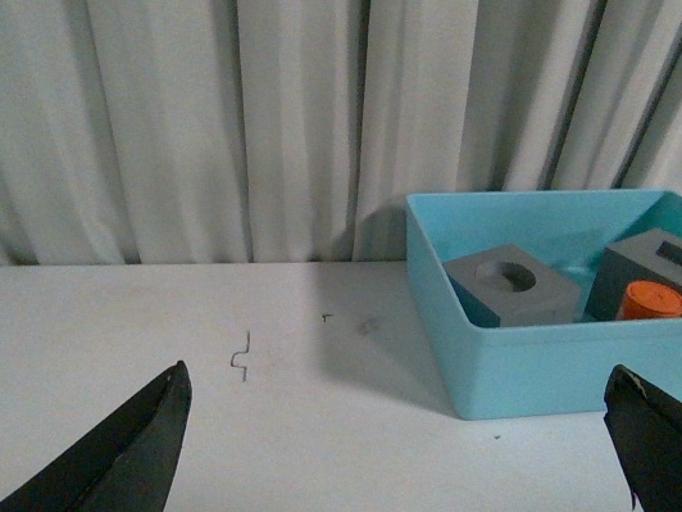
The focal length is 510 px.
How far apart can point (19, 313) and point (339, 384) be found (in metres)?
0.35

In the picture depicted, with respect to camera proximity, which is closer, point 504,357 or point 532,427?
point 504,357

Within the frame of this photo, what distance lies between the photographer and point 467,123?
0.54 meters

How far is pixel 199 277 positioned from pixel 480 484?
0.38 meters

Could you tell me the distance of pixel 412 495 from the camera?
36.1 centimetres

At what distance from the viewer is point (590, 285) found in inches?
23.15

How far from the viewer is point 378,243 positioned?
61.0 centimetres

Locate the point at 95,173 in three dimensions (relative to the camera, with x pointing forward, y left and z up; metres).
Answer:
(0.552, 0.265, 0.089)

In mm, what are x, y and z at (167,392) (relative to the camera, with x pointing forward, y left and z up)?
(88, 30, -24)

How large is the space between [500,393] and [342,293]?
0.725ft

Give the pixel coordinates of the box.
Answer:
(572, 358)

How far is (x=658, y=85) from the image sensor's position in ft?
1.75

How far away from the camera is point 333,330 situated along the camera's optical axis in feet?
1.69

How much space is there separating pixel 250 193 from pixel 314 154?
0.08m

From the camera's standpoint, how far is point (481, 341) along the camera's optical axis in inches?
14.21

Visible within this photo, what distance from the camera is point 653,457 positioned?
3.34 inches

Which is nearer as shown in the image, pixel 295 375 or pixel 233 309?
pixel 295 375

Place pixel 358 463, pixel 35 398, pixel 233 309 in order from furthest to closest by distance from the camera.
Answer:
1. pixel 233 309
2. pixel 35 398
3. pixel 358 463
